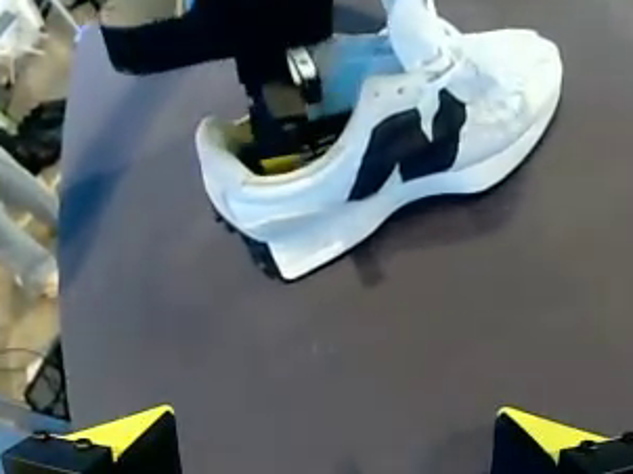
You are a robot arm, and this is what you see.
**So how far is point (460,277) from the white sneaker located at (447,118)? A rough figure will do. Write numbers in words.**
eleven centimetres

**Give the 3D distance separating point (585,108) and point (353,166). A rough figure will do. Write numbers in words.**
twenty-two centimetres

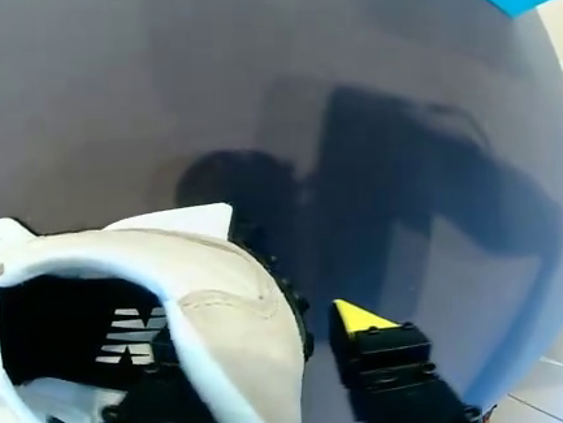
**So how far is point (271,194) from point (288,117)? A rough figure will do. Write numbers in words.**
five centimetres

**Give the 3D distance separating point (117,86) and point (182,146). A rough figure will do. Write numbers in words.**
six centimetres

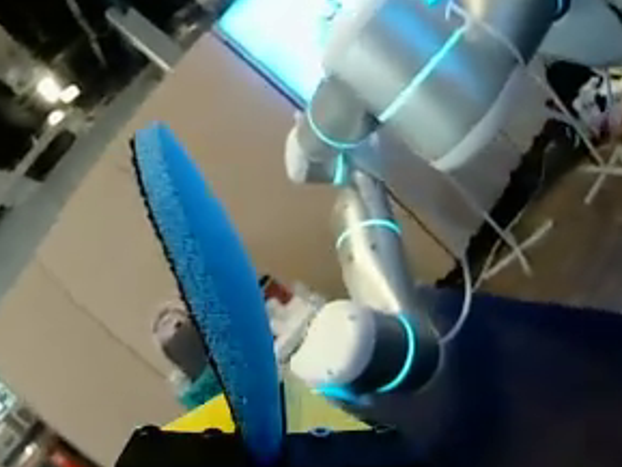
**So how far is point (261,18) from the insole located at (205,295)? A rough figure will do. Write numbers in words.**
one hundred ninety-eight centimetres

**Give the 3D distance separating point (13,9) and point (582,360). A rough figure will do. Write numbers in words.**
five hundred eighty-three centimetres

